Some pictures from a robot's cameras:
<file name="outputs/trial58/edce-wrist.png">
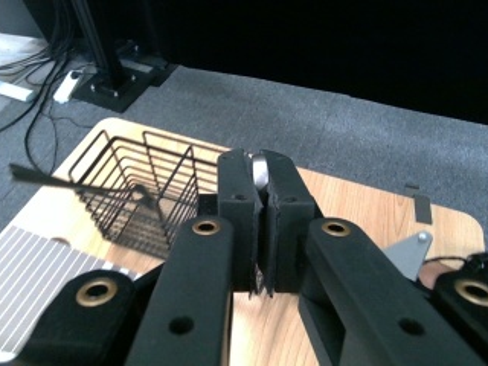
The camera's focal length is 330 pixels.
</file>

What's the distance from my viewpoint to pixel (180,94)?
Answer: Approximately 159 cm.
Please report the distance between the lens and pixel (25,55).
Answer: Approximately 173 cm.
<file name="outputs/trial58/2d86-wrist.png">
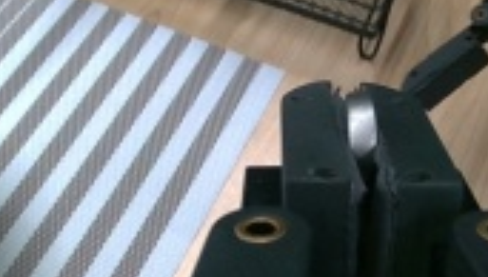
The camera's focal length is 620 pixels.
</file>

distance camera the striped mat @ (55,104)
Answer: Approximately 35 cm.
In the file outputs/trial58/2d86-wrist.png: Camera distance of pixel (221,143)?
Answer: Approximately 33 cm.
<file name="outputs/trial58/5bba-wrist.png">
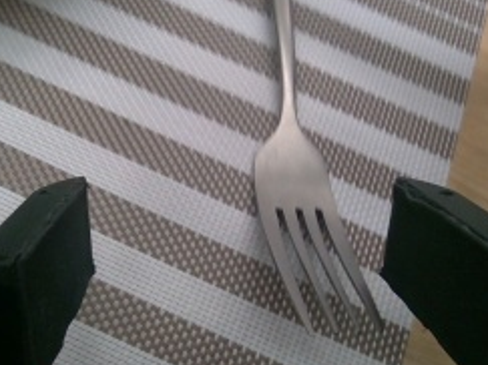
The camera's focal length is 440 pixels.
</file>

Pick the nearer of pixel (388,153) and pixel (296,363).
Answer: Pixel (296,363).
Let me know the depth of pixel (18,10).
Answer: Approximately 13 cm.
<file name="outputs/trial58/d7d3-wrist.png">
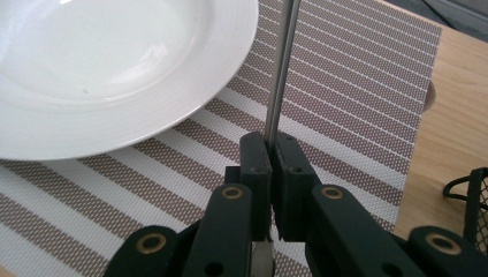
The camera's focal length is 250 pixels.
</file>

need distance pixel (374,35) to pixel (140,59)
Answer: Approximately 19 cm.
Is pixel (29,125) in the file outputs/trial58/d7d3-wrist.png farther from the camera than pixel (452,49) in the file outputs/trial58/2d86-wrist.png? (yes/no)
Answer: No.
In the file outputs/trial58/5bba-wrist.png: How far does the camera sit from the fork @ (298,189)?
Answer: Approximately 13 cm.
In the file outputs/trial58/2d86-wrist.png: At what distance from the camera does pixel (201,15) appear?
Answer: Approximately 38 cm.
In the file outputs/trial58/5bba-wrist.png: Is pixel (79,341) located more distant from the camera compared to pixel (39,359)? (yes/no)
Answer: Yes.
